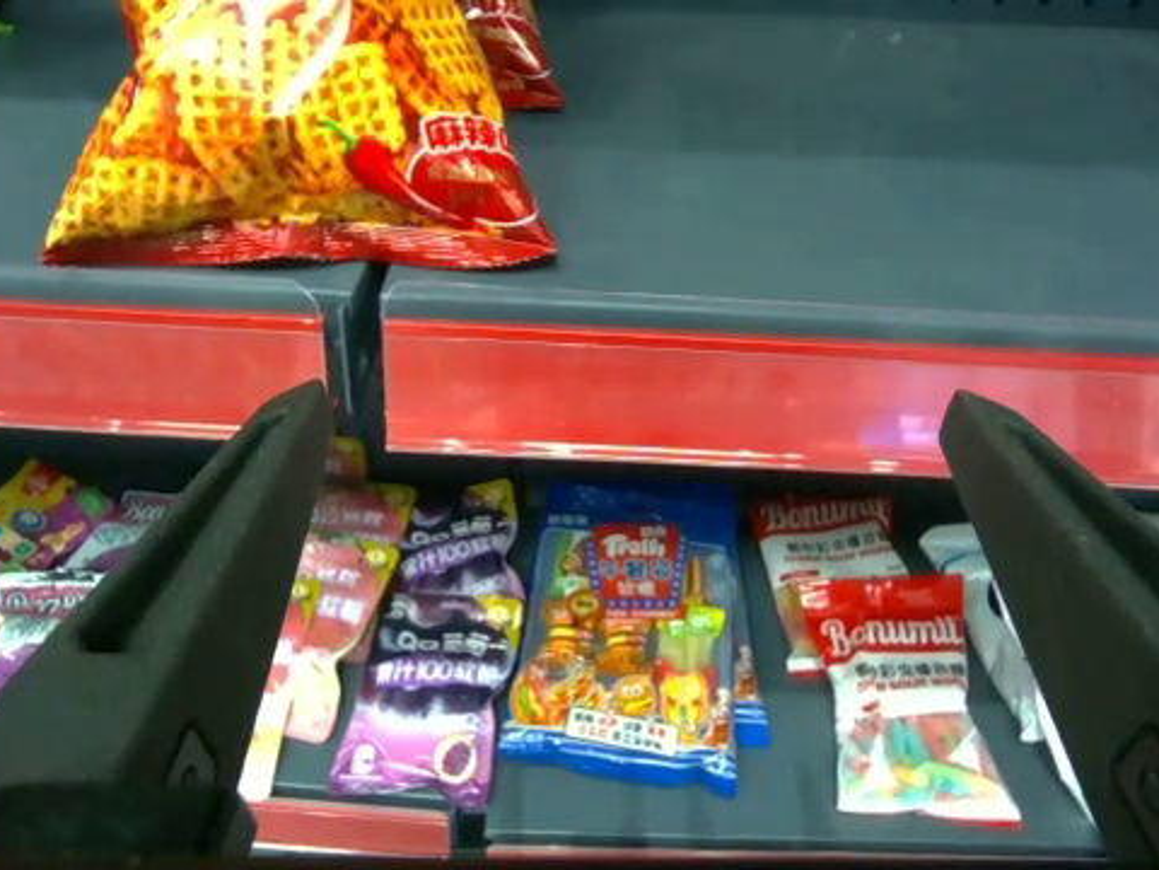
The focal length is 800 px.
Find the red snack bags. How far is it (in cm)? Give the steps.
Location: (295, 122)
Edges: (89, 131), (504, 135)
Apparent span = √((504 − 89)² + (135 − 131)²) = 415 px
Actual span ≈ 10.6 cm
Distance from the camera = focal length × actual span ÷ apparent span = 800 × 10.6 ÷ 415 = 20.4 cm
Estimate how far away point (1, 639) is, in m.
0.511
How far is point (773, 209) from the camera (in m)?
0.250
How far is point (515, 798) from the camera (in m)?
0.463
